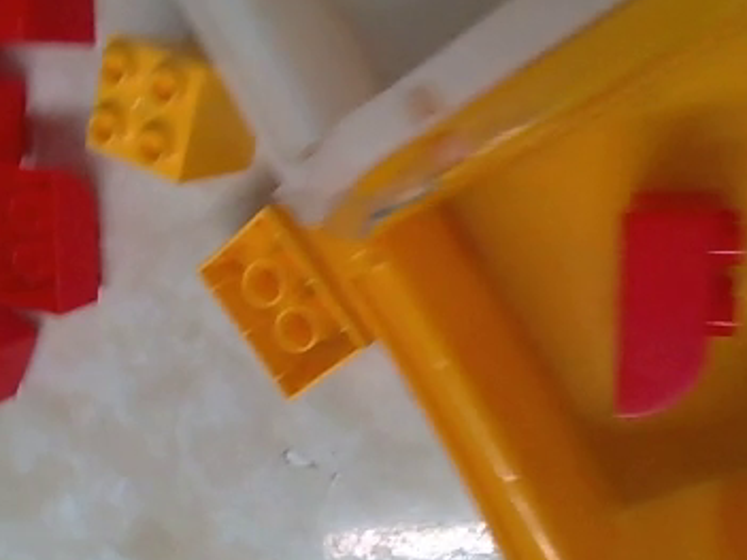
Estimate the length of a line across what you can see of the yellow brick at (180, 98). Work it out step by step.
True span ≈ 3.1 cm
Edge pixels: (156, 171), (195, 56)
Span in pixels = √((195 − 156)² + (171 − 56)²) = 121 px
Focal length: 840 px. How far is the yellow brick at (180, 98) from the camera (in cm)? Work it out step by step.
Distance = focal length × true span ÷ span in pixels = 840 × 3.1 ÷ 121 = 21.5 cm
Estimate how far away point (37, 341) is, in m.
0.31
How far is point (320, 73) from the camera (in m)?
0.21
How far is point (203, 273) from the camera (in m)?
0.25
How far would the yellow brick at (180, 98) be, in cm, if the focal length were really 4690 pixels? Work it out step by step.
Distance = focal length × true span ÷ span in pixels = 4690 × 3.1 ÷ 121 = 120.2 cm
